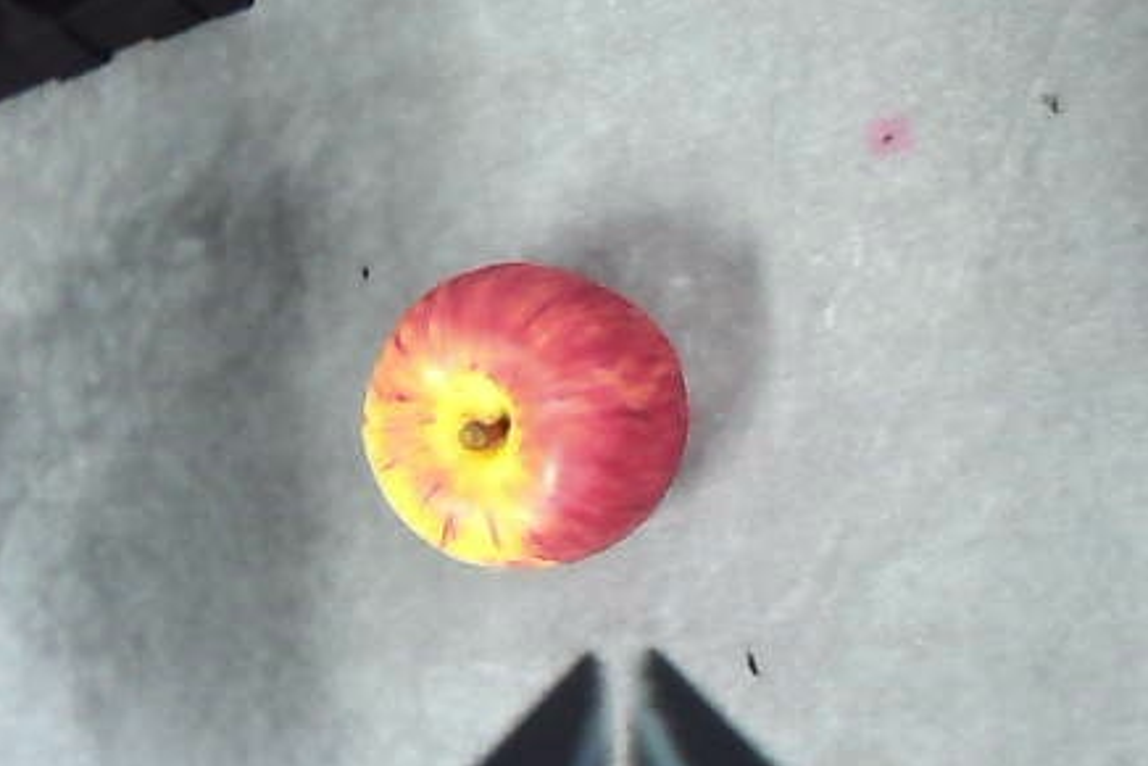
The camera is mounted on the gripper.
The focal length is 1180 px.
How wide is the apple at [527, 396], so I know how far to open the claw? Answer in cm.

Something like 7.5 centimeters.

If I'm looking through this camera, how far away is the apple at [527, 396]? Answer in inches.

About 10.1 inches.

